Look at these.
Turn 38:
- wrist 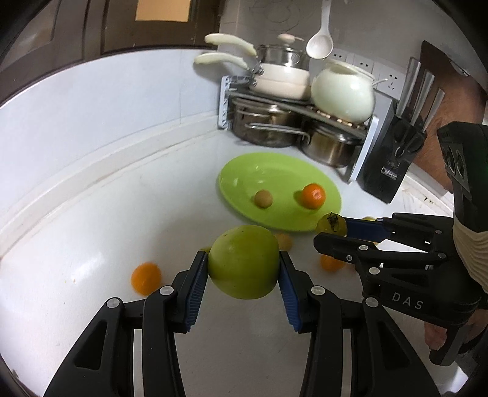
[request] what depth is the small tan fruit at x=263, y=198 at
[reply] about 27.5 cm
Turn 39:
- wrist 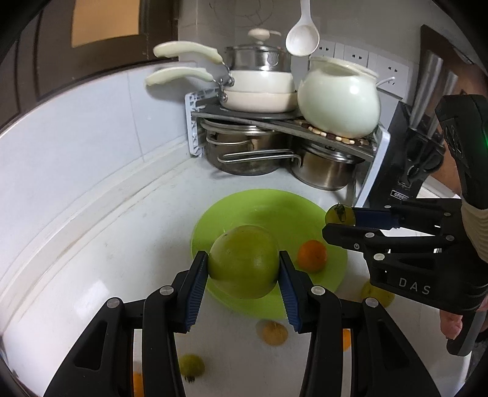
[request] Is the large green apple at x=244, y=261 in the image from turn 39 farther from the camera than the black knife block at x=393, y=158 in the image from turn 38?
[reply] nope
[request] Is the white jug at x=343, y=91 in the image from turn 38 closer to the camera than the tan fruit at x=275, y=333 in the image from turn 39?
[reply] nope
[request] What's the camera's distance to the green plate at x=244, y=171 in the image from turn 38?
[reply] about 35.4 cm
